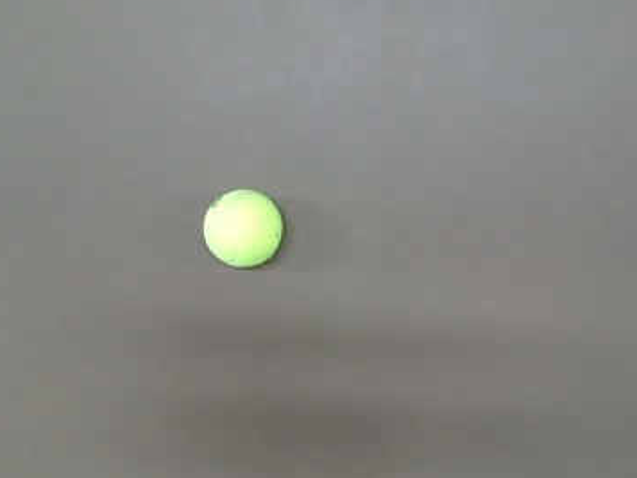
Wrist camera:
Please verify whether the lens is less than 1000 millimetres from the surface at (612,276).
Yes.
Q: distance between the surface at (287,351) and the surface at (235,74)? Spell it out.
Two hundred fifty-two millimetres.
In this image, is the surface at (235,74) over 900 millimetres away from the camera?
No.
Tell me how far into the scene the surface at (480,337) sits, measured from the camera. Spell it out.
Six hundred twenty millimetres.
